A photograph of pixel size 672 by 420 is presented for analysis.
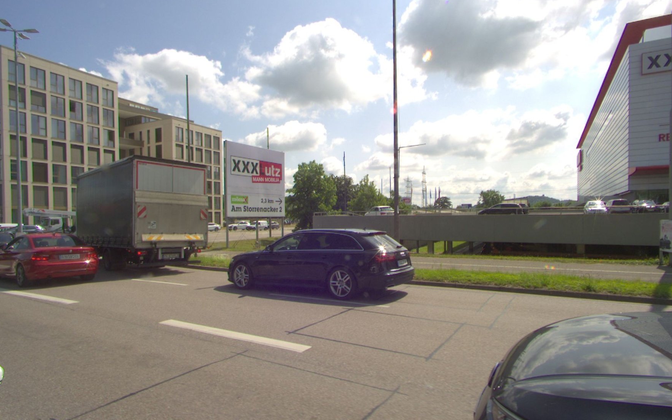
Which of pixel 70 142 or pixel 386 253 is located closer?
pixel 386 253

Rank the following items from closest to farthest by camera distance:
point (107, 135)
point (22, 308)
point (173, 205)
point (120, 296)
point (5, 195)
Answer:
point (22, 308) → point (120, 296) → point (173, 205) → point (5, 195) → point (107, 135)

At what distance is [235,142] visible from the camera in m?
22.1

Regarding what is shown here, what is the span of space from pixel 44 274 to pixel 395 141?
40.8ft

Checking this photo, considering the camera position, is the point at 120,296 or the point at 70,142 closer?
the point at 120,296

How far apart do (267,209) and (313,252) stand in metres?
16.6

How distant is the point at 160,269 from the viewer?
14164mm

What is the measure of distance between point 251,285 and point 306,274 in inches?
71.0

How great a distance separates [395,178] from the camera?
1551 cm

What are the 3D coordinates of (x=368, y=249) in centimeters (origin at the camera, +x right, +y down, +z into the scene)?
(66, 79, 770)

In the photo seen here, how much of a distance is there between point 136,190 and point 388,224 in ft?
55.1

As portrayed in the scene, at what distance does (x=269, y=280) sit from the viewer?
8840 millimetres

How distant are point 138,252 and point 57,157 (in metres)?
61.3

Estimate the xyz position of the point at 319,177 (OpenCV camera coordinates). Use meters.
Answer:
(-1.56, -3.03, 37.14)

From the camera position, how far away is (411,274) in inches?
323

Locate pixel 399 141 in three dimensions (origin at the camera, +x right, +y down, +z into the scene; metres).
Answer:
(2.62, -2.67, 15.43)

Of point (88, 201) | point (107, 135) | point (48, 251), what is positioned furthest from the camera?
point (107, 135)

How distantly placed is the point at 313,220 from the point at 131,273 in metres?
24.9

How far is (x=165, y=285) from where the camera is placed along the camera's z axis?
32.8 feet

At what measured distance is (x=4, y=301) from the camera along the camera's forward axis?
7932 mm

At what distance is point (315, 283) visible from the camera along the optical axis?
8125 millimetres

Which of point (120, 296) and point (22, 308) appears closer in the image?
point (22, 308)

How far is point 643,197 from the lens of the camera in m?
57.2
